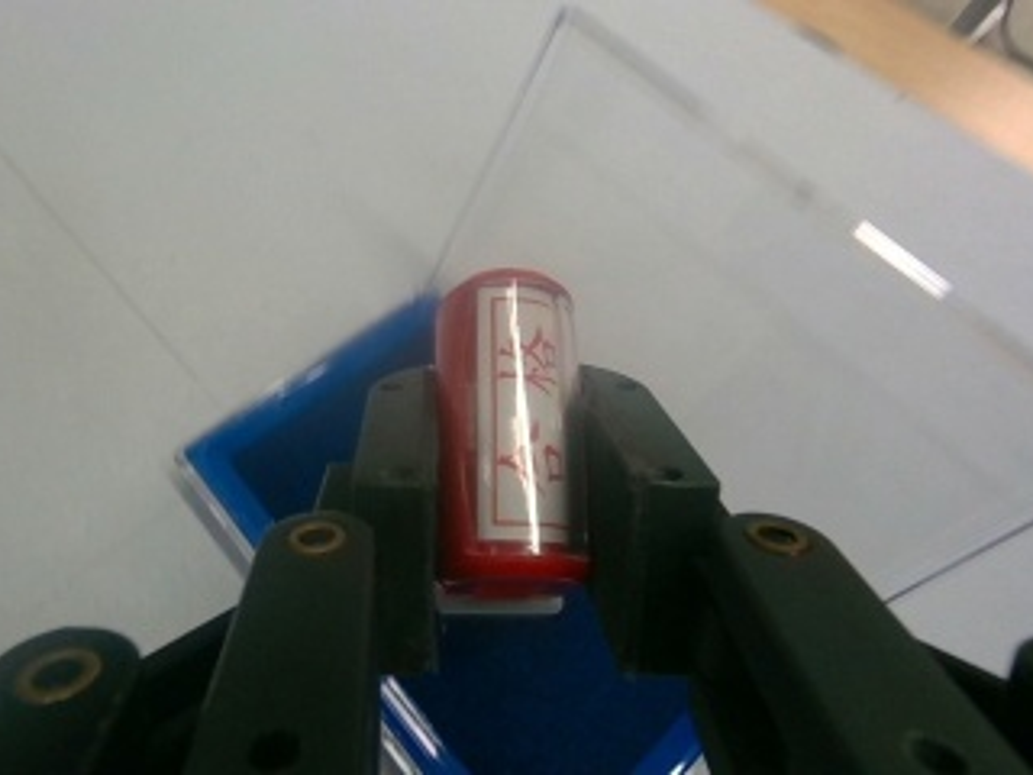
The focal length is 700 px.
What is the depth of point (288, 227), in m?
0.234
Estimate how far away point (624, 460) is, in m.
0.079
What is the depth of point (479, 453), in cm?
9.3
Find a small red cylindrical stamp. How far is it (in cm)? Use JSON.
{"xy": [511, 557], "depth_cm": 8.8}
